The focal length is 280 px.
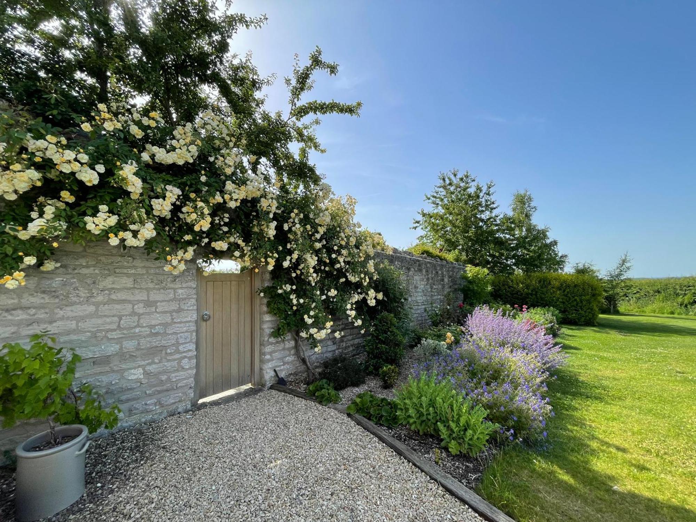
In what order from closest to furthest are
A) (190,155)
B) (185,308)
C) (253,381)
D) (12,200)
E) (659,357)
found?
1. (12,200)
2. (190,155)
3. (185,308)
4. (253,381)
5. (659,357)

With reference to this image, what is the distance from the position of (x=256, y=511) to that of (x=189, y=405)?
2.00 m

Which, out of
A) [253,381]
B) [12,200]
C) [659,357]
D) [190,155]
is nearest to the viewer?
[12,200]

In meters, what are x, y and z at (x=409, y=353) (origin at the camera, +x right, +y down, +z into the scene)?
(1.44, 2.15, 6.40)

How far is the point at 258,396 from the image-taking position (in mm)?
3898

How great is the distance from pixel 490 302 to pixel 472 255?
6033 millimetres

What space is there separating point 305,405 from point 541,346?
4.51 meters

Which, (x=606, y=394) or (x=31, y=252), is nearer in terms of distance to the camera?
(x=31, y=252)

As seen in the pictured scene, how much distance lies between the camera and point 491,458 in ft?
8.89

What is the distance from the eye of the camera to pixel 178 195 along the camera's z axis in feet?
9.19

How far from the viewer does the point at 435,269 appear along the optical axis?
9672 mm

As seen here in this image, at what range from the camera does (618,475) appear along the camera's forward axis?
102 inches

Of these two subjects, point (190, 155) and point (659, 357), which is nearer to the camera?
point (190, 155)

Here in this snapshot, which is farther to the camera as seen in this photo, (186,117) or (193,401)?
(186,117)

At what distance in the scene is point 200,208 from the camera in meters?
2.76

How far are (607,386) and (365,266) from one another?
15.7 feet

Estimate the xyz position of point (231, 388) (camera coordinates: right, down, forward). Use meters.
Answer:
(-1.73, 1.89, 4.07)

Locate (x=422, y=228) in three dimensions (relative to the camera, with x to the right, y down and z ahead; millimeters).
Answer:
(5270, -2297, 19422)

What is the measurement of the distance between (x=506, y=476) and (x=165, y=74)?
6998 mm

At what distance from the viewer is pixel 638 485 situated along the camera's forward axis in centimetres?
246

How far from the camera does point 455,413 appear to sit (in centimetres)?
282

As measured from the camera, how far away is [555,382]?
197 inches

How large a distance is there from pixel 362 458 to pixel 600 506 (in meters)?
1.90
